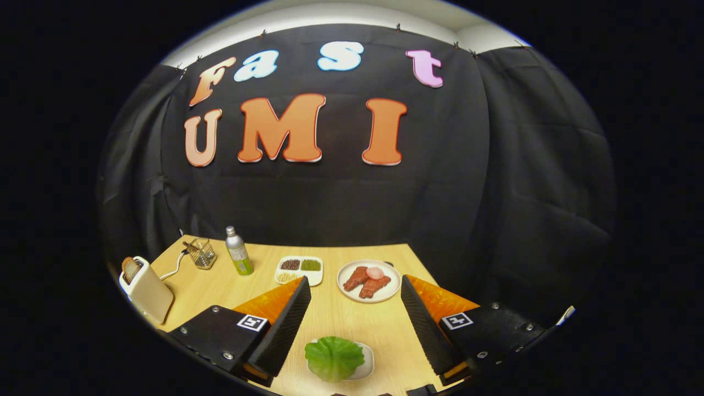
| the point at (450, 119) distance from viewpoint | 61 centimetres |
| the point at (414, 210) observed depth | 73 centimetres |
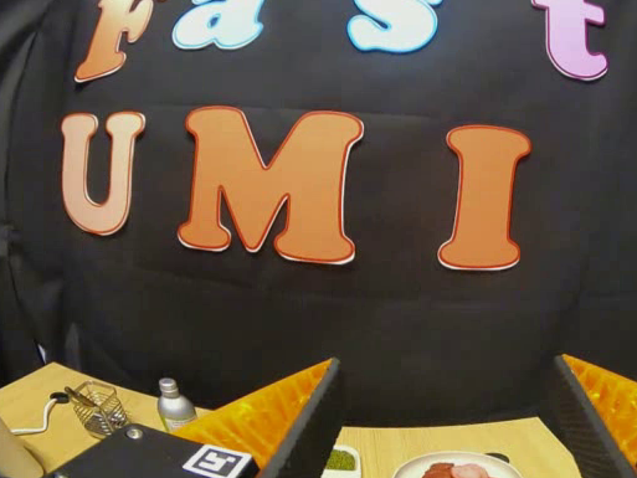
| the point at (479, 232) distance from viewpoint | 68 centimetres |
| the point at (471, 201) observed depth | 68 centimetres |
